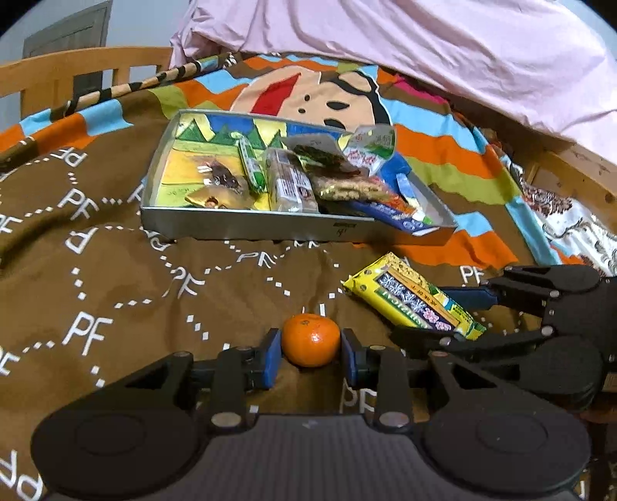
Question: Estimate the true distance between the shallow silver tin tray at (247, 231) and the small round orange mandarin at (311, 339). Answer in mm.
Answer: Just about 141 millimetres.

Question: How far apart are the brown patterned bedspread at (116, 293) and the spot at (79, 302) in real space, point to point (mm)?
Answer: It's about 28 millimetres.

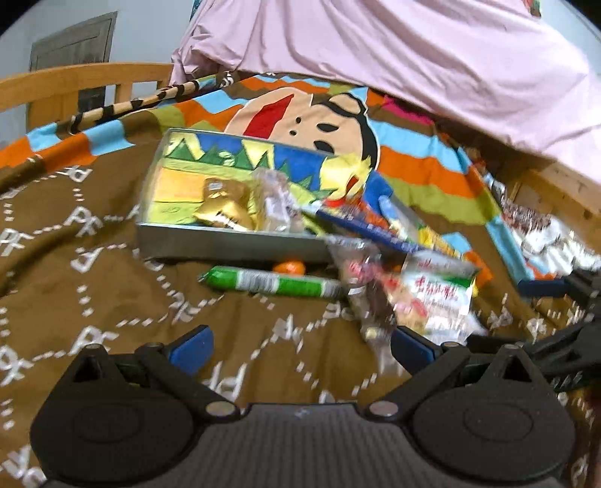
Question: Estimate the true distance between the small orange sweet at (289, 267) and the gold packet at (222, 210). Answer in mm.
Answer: Just about 89 millimetres.

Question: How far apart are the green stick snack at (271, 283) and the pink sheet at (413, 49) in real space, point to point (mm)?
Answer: It's about 786 millimetres.

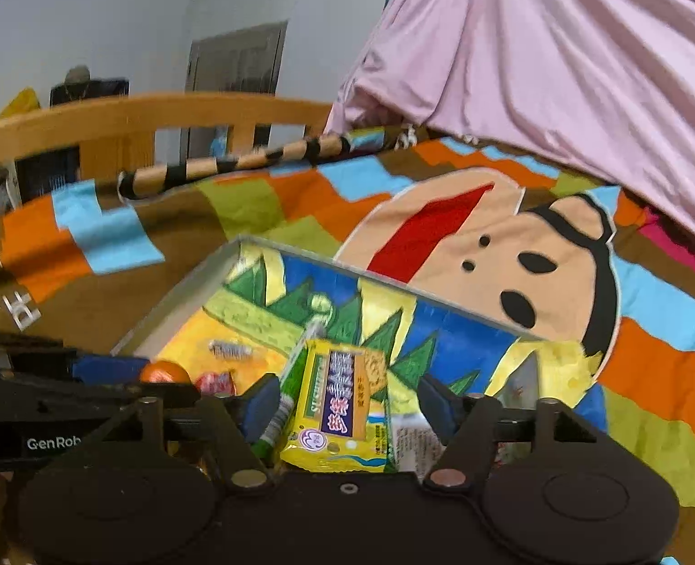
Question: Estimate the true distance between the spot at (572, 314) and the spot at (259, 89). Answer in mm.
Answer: Just about 1482 millimetres.

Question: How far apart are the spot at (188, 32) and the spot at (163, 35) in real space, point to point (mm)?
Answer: It's about 164 millimetres.

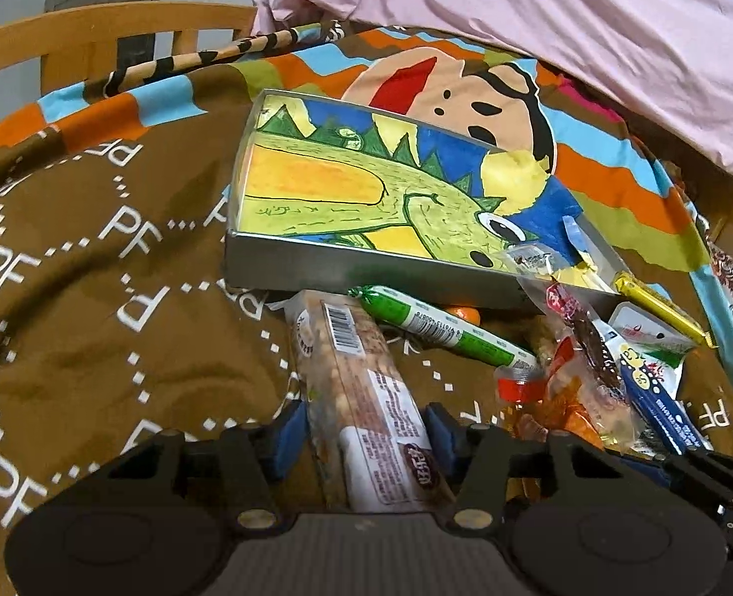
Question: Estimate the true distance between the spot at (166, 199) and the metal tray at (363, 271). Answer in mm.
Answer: Just about 123 millimetres.

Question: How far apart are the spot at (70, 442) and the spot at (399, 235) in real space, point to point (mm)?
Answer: It's about 240 millimetres.

